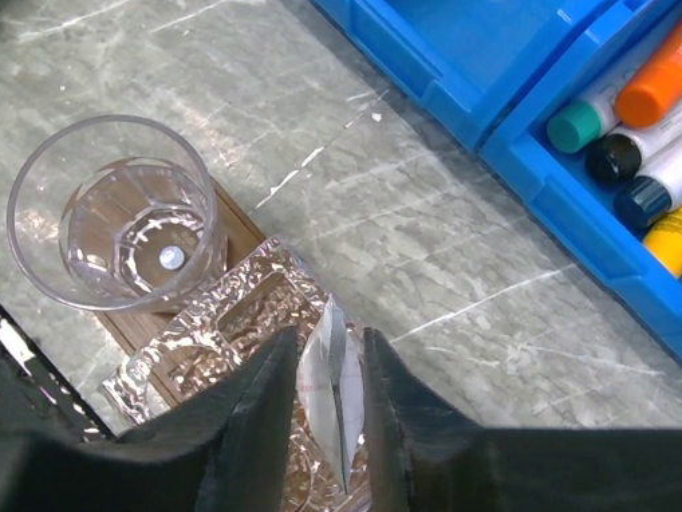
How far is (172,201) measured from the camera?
0.301m

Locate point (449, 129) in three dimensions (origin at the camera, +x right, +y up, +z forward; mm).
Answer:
(67, 78, 326)

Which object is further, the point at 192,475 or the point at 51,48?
the point at 51,48

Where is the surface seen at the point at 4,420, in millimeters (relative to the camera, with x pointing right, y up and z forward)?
(-197, -96, 303)

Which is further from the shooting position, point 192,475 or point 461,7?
point 461,7

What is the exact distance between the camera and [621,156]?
1.052 feet

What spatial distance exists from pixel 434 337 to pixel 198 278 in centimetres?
14.9

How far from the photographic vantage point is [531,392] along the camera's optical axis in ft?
1.044

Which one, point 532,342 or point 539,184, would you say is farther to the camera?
point 532,342

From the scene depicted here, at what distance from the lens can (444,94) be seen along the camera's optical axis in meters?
0.303

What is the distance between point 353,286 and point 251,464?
0.245 m

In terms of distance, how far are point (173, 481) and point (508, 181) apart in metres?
0.302

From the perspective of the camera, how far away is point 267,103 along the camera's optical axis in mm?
355

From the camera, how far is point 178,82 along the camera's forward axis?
356 mm

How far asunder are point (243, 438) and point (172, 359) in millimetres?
144

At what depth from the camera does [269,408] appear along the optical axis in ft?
0.341

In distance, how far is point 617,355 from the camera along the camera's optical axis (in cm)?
32.5
